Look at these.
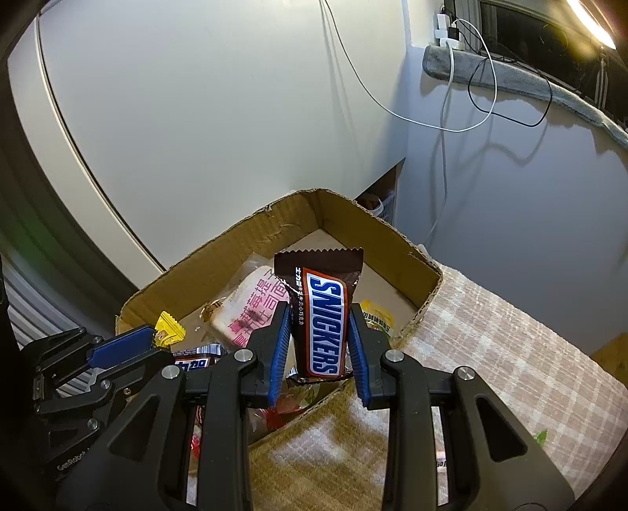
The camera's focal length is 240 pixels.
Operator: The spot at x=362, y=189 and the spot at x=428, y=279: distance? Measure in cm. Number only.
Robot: 39.6
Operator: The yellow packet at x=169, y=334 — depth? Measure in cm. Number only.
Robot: 12.6
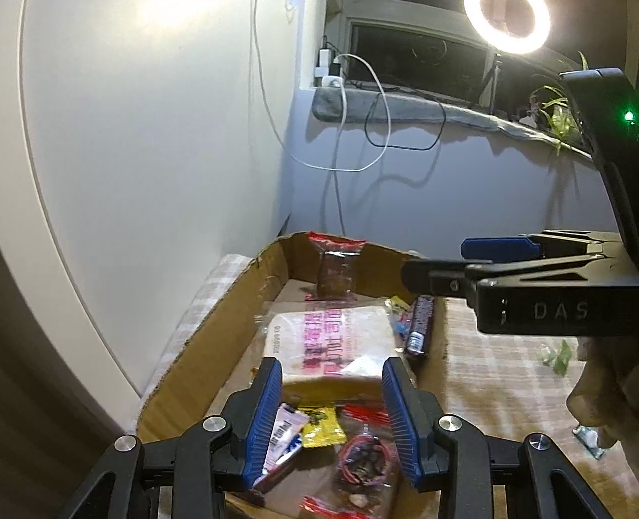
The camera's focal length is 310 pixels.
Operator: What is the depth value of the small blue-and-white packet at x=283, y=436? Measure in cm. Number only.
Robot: 17.5
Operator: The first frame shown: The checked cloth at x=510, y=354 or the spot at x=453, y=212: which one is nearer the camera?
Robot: checked cloth at x=510, y=354
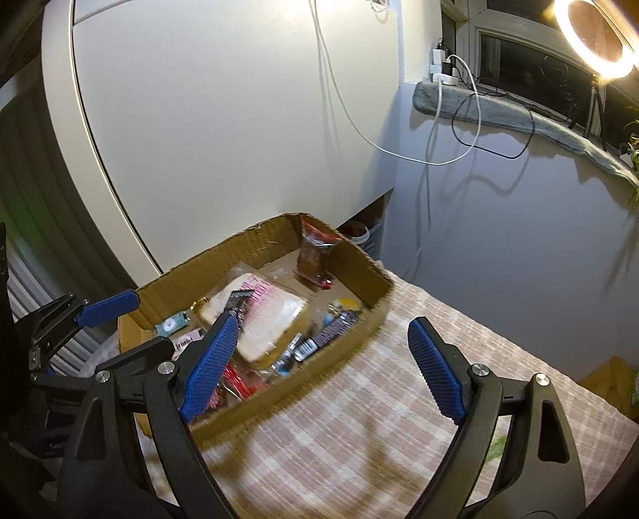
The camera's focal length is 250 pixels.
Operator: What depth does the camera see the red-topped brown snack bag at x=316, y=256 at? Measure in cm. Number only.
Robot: 26.4
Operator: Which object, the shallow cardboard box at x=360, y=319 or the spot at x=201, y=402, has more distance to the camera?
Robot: shallow cardboard box at x=360, y=319
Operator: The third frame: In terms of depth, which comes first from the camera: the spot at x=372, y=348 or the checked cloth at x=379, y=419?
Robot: checked cloth at x=379, y=419
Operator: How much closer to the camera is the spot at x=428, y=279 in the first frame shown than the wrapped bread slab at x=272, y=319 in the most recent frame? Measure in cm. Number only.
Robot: 3.4
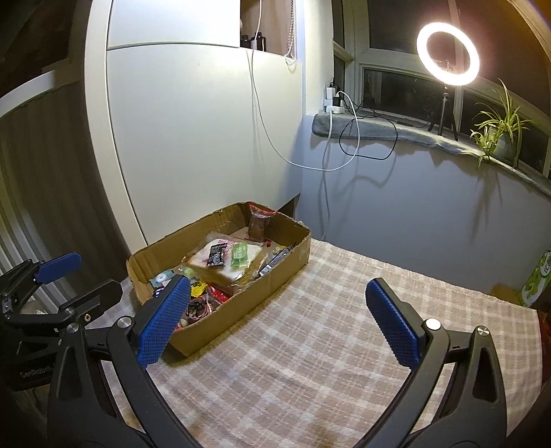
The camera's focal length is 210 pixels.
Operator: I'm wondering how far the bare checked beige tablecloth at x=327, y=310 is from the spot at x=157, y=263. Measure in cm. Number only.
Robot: 28.0
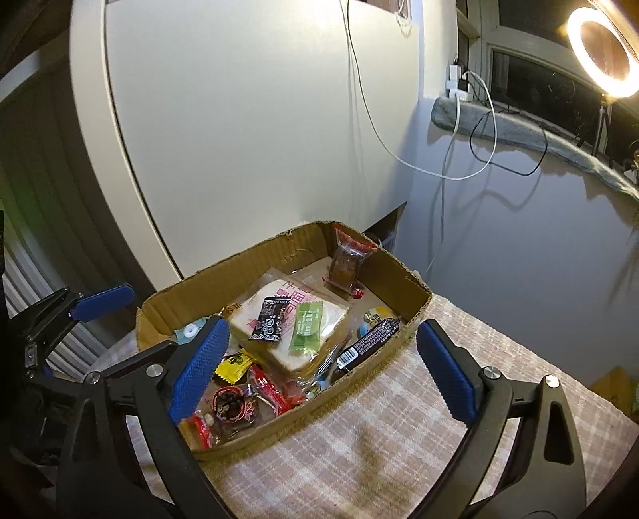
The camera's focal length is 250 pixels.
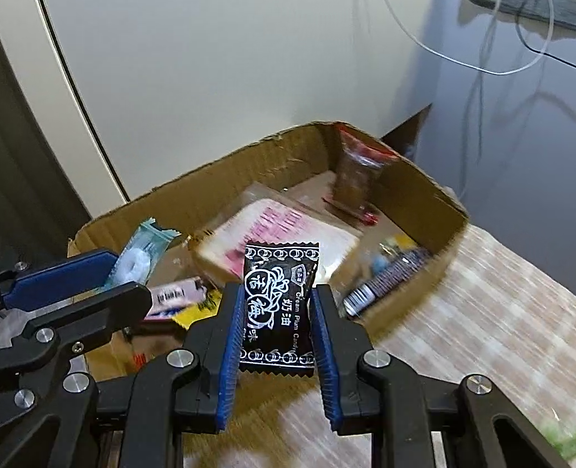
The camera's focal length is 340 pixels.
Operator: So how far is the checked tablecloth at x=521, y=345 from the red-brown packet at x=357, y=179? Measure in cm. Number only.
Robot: 19.0
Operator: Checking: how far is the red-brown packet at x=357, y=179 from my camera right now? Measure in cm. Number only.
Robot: 26.8
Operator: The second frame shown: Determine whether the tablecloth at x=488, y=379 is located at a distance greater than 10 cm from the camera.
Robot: Yep
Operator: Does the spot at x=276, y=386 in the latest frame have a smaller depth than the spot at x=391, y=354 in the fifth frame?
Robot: Yep
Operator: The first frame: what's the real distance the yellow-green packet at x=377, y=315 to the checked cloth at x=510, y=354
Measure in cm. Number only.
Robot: 14.6
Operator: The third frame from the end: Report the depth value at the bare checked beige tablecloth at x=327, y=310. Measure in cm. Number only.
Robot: 27.5
